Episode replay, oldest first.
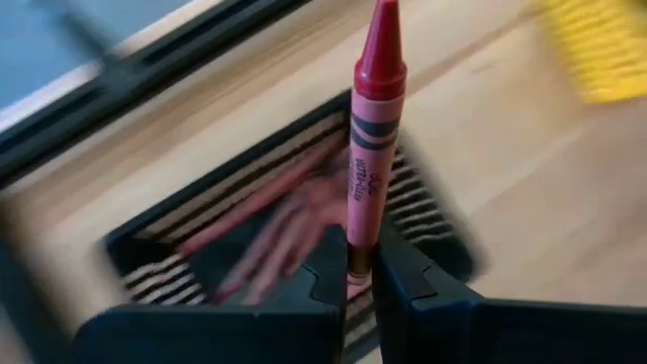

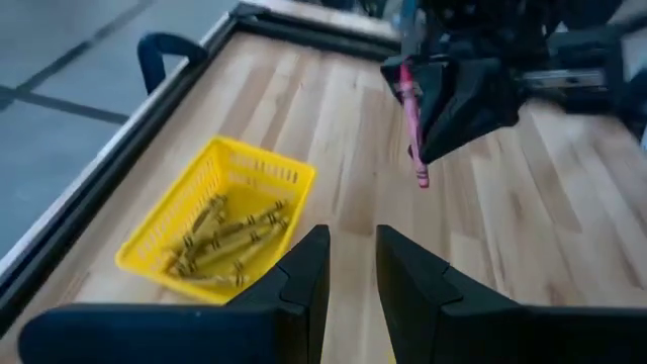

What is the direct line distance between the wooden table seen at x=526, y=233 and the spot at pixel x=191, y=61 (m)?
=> 0.508
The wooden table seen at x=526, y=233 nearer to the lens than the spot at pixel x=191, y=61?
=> yep
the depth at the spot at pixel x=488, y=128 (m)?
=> 0.242
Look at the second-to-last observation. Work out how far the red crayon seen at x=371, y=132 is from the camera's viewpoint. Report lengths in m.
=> 0.061
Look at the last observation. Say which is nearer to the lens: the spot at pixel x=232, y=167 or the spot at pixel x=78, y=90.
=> spot at pixel x=232, y=167
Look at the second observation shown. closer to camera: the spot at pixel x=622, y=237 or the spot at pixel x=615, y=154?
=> spot at pixel x=622, y=237
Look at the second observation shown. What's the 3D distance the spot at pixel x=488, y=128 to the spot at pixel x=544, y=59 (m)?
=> 0.055
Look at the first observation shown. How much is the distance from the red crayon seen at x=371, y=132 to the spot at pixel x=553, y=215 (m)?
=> 0.215
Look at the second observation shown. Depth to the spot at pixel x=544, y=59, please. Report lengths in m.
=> 0.213
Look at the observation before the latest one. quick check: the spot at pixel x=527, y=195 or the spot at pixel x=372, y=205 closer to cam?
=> spot at pixel x=372, y=205
